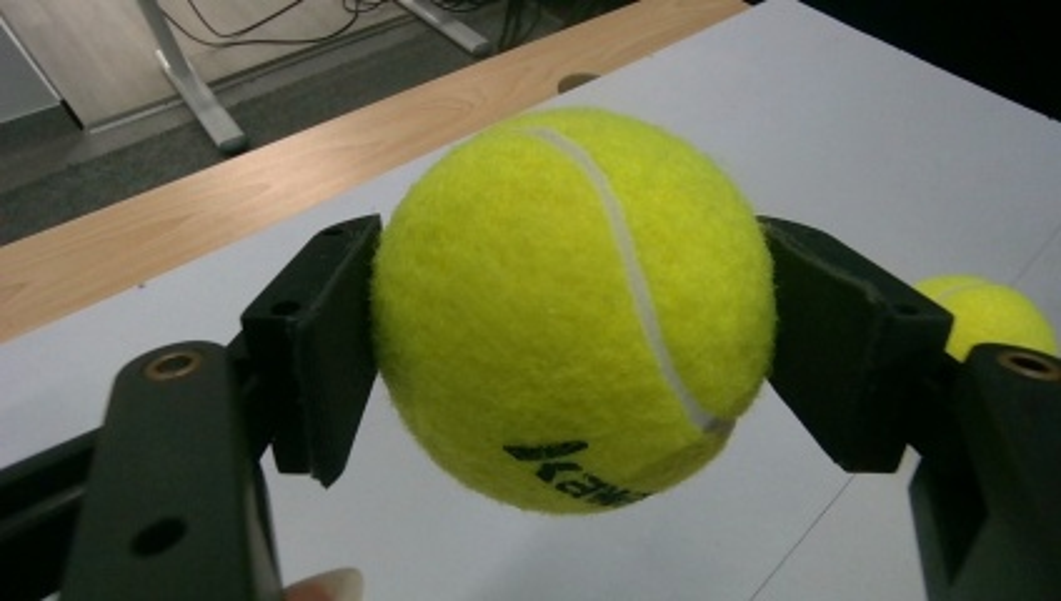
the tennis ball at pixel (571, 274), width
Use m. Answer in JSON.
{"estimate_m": 0.055}
